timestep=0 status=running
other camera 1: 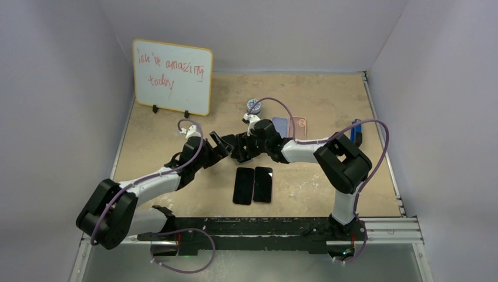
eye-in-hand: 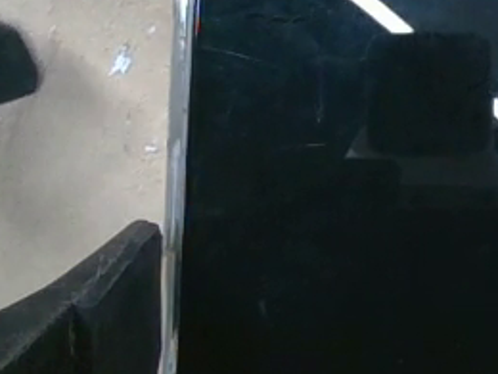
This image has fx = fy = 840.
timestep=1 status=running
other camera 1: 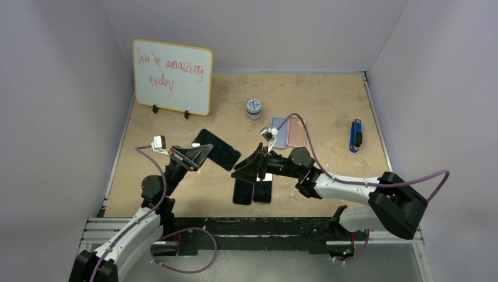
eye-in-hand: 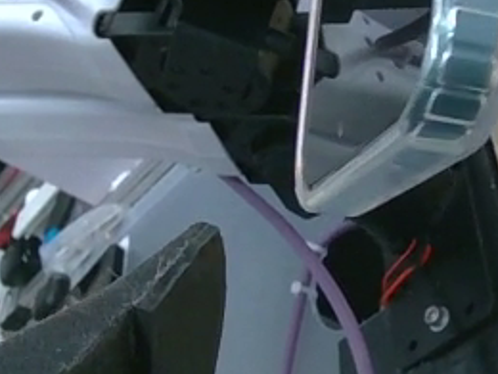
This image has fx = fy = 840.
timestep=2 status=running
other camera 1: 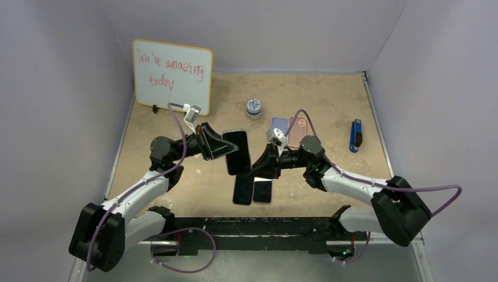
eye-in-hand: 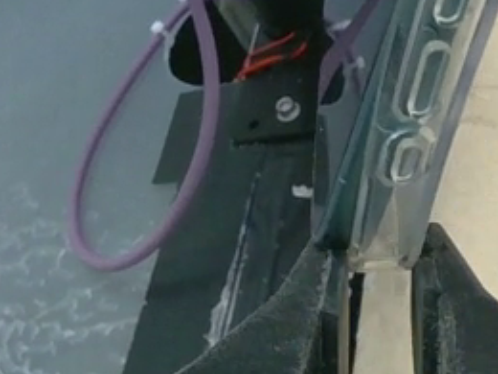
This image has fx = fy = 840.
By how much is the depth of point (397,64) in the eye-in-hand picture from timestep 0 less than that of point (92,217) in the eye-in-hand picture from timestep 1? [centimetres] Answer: 79.5 cm
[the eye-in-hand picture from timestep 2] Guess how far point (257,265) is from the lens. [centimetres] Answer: 40.7 cm
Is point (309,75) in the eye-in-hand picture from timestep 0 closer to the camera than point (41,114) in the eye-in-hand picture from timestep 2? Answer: yep
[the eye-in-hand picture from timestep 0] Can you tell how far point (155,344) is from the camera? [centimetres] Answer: 13.7 cm
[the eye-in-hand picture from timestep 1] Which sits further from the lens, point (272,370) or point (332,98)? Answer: point (272,370)
